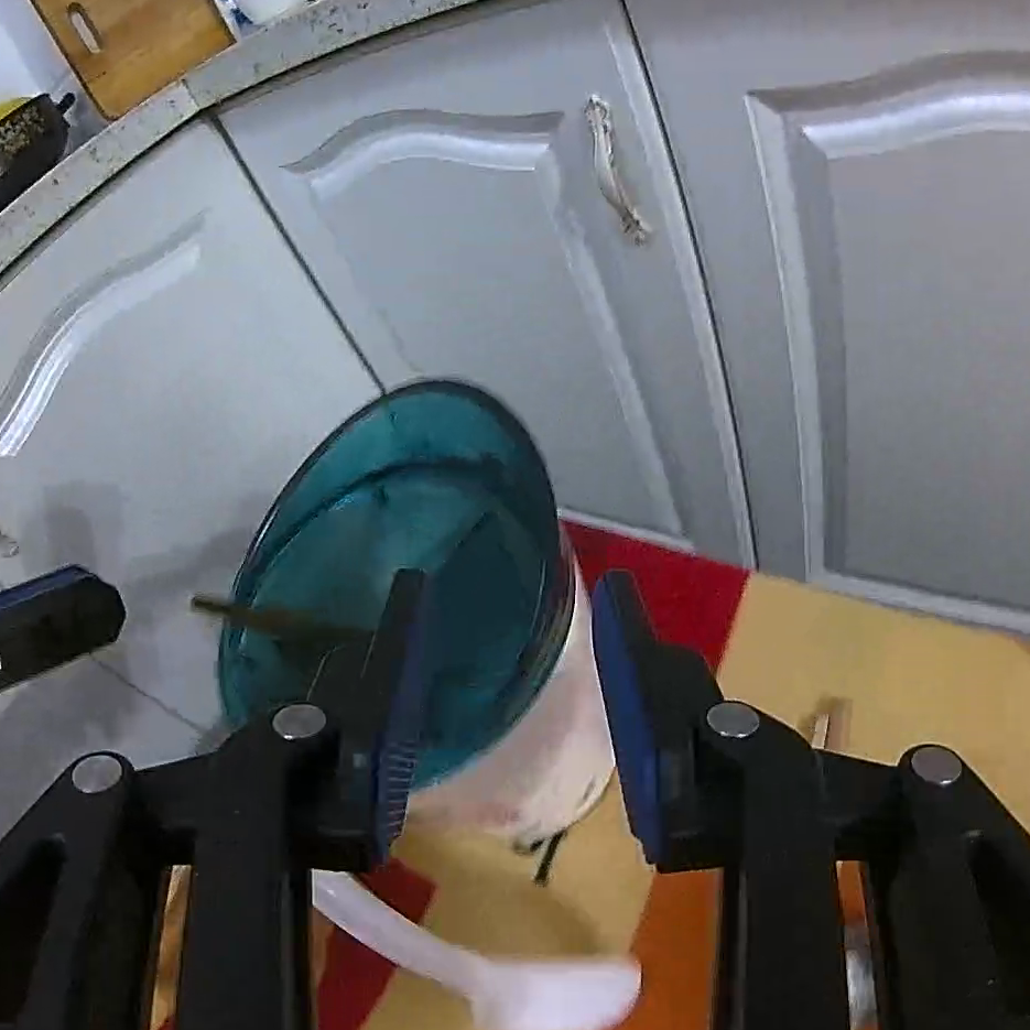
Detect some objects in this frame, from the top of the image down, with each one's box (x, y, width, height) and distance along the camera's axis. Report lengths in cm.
teal and white bucket: [219, 381, 393, 457], 22.8 cm
wooden chopstick: [191, 594, 176, 49], 20.5 cm
wooden chopstick: [807, 700, 42, 51], 21.5 cm

